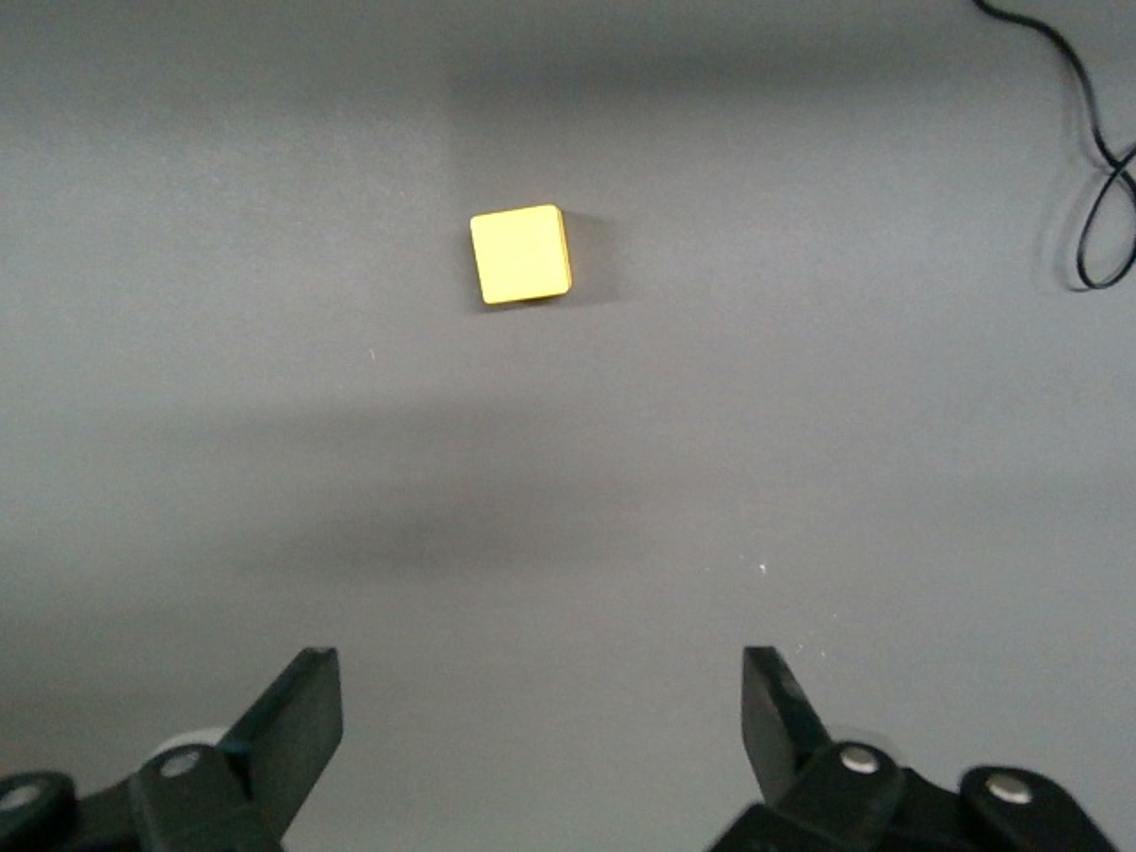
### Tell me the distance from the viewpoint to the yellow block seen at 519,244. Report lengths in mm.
Maybe 389 mm.

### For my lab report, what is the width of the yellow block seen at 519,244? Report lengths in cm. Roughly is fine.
5 cm, roughly.

